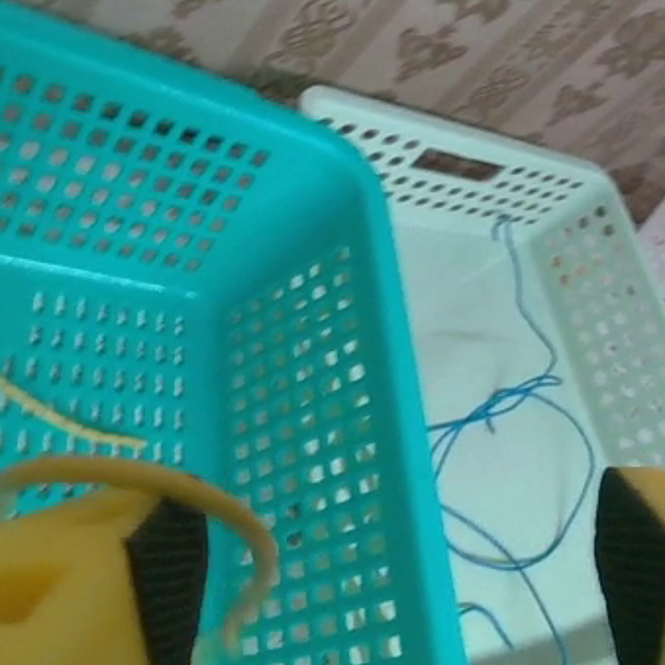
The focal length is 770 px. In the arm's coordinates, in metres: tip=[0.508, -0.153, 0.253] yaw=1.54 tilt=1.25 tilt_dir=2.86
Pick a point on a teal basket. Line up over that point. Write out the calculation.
Teal basket: at (77, 212)
Going straight down, the gripper lands: below the image
Offset right in the image ≈ -0.025 m
Offset up in the image ≈ 0.178 m
Image right, in the arm's axes = (cos(yaw), sin(yaw)) = (cos(1.54), sin(1.54)) = (0.031, 1.000)
Image up, in the arm's axes = (-sin(yaw), cos(yaw)) = (-1.000, 0.031)
Move = offset right × image right + offset up × image up = -0.025 × (0.031, 1.000) + 0.178 × (-1.000, 0.031) = (-0.179, -0.019) m
Target = tip + move = (0.508, -0.153) + (-0.179, -0.019) = (0.329, -0.172) m
Length of the move = √((-0.179)² + (-0.019)²) = 0.180 m
Lined up before moving (within 0.02 m)? 0.180 ≥ 0.02, so no
